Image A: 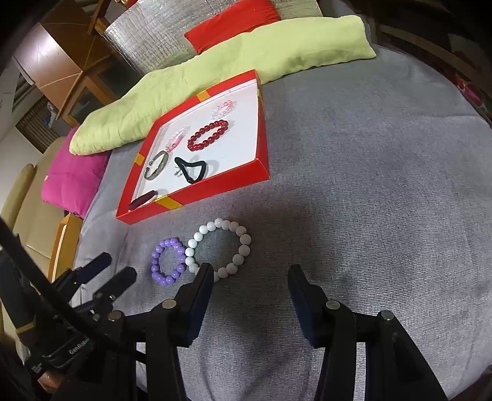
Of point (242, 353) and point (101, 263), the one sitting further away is point (101, 263).
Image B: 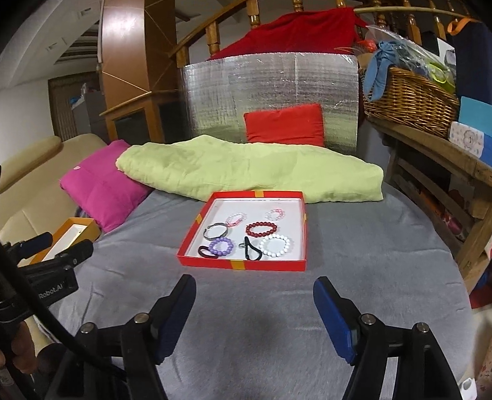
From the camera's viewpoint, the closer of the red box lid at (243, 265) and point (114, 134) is the red box lid at (243, 265).
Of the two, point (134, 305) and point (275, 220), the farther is point (275, 220).
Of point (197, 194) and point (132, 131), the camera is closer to point (197, 194).
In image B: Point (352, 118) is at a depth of 908 millimeters.
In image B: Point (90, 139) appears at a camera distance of 931 millimeters.
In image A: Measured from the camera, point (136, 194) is 315 millimeters away.
